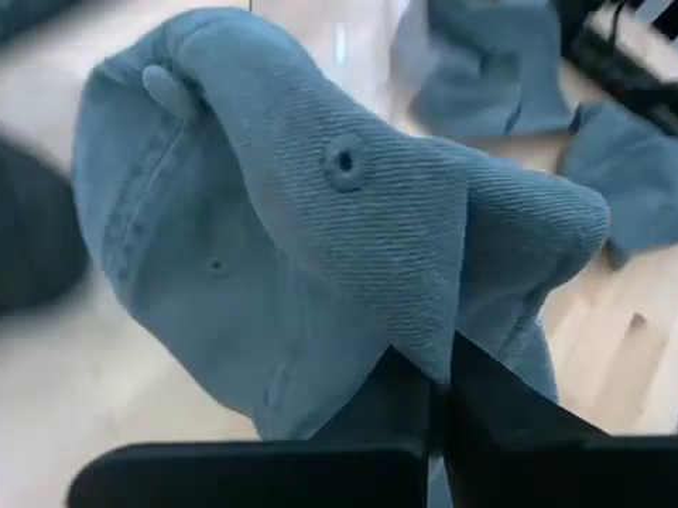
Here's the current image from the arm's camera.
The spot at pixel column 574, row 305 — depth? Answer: About 18.0 inches from the camera.
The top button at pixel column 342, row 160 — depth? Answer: About 3.3 inches from the camera.
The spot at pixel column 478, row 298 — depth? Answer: About 3.8 inches from the camera.
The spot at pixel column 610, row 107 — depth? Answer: About 19.8 inches from the camera.
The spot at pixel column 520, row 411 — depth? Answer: About 2.4 inches from the camera.
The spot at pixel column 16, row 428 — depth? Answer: About 13.1 inches from the camera.
